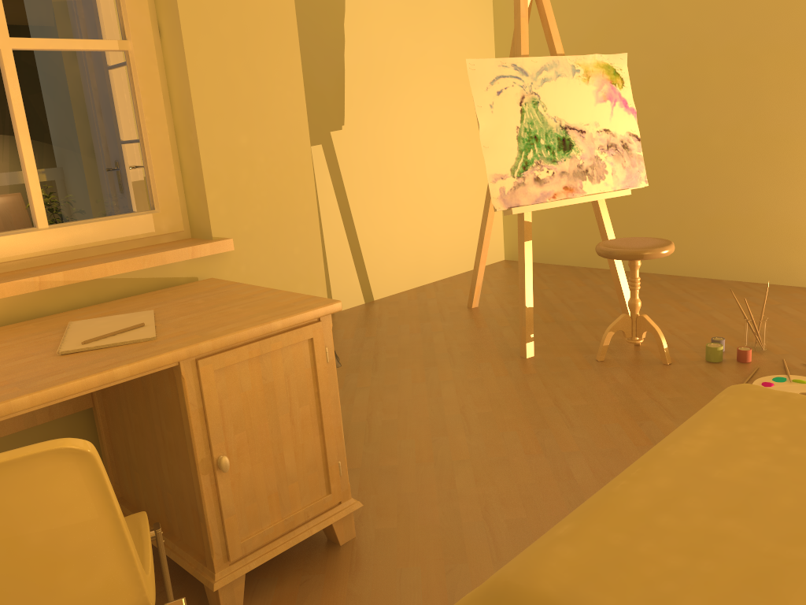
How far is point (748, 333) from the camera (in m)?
3.242
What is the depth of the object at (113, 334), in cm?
169.4
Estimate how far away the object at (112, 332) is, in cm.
175.7
